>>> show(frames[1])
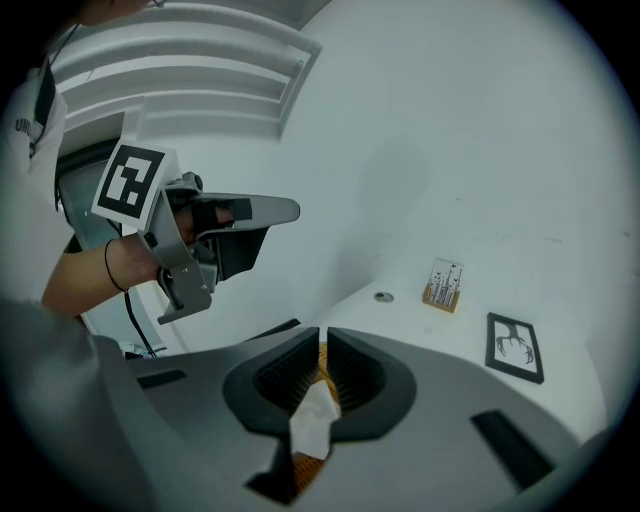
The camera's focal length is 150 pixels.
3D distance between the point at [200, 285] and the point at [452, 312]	55.2 cm
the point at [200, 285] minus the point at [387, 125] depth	-26.9 cm
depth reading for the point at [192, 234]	10.8 cm
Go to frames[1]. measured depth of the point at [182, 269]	9.8 cm
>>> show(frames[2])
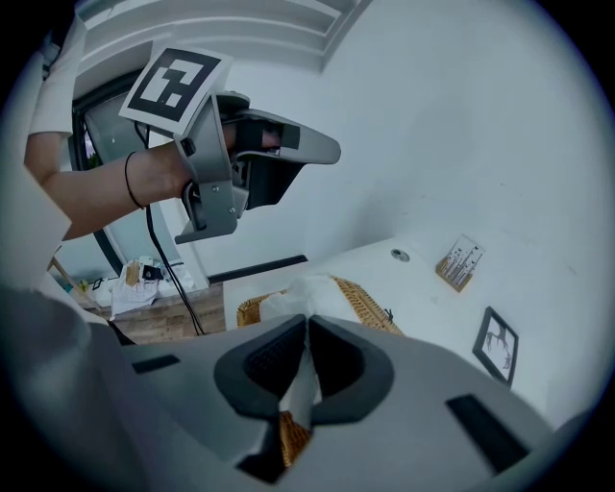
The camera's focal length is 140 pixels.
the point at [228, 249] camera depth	91.8 cm
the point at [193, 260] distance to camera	81.7 cm
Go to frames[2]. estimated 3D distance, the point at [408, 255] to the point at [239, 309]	49.9 cm
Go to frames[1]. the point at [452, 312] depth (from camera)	33.5 cm
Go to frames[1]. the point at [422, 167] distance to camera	34.9 cm
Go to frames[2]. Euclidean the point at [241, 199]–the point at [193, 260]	101.1 cm
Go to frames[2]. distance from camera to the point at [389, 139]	42.6 cm
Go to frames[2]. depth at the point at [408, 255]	42.5 cm
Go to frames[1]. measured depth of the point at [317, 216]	75.6 cm
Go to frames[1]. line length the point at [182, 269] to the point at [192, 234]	3.2 cm
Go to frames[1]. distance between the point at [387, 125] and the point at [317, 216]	49.9 cm
